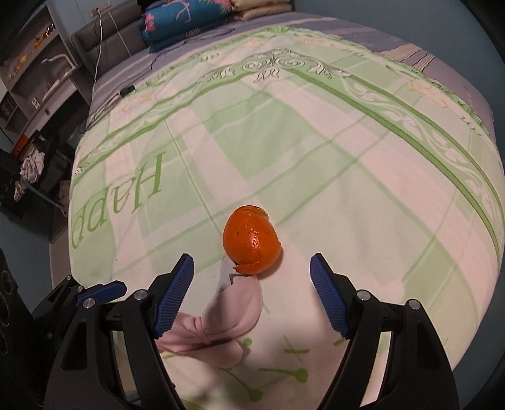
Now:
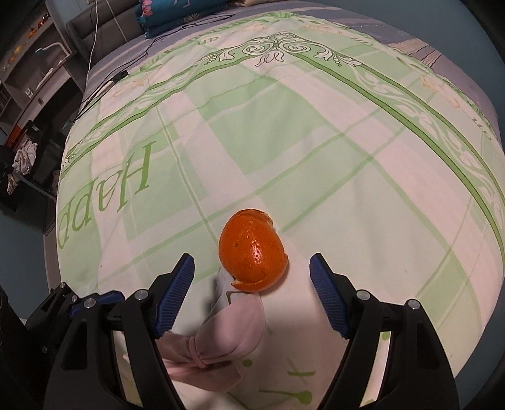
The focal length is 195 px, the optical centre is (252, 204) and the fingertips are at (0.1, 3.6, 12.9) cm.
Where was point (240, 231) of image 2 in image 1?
[240, 221]
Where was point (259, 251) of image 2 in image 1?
[256, 237]
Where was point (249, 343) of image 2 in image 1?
[249, 321]
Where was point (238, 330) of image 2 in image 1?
[238, 309]
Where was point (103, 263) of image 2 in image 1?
[118, 258]
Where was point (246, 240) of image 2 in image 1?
[245, 228]
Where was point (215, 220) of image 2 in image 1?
[220, 217]
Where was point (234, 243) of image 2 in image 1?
[236, 231]
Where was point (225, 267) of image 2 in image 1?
[228, 253]
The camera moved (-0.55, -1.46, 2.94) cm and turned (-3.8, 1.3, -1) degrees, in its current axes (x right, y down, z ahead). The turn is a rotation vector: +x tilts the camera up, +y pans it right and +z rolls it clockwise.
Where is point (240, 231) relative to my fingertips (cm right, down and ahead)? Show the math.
Match in image 1: (240, 221)
Lens distortion: small
With the camera's turn undone = (240, 221) rotated by (3.8, -1.3, 1) degrees = (235, 208)
Parallax in y = 208 - 231 = -23 px
Pixels from centre = 208 - 204 = 4 px
Depth = (focal length * move down - pixels from centre * move ahead) / parallax = (195 * (-1.46) - 4 * 2.94) / (-23) = (-284.7 - 11.76) / (-23) = -296.46 / (-23) = 12.9 cm
Right of the camera = (x - centre x) * depth / focal length = (240 - 252) * 12.9 / 195 = -0.8 cm
Down from the camera = (y - centre y) * depth / focal length = (231 - 204) * 12.9 / 195 = 1.8 cm
From the fingertips = (right, down, depth) - fingertips = (-0.8, 1.8, 12.9) - (0.1, 3.6, 12.9) = (-0.9, -1.8, 0.0) cm
Would the fingertips close on that exact spot? no
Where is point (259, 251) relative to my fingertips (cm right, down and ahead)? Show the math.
Match in image 1: (256, 237)
Lens distortion: small
With the camera's turn undone = (256, 237) rotated by (3.8, -1.3, 1) degrees = (251, 224)
Parallax in y = 224 - 251 = -27 px
Pixels from centre = 224 - 204 = 20 px
Depth = (focal length * move down - pixels from centre * move ahead) / parallax = (195 * (-1.46) - 20 * 2.94) / (-27) = (-284.7 - 58.8) / (-27) = -343.5 / (-27) = 12.7 cm
Right of the camera = (x - centre x) * depth / focal length = (259 - 252) * 12.7 / 195 = 0.5 cm
Down from the camera = (y - centre y) * depth / focal length = (251 - 204) * 12.7 / 195 = 3.1 cm
From the fingertips = (right, down, depth) - fingertips = (0.5, 3.1, 12.7) - (0.1, 3.6, 12.9) = (0.4, -0.5, -0.2) cm
Would the fingertips close on that exact spot? yes
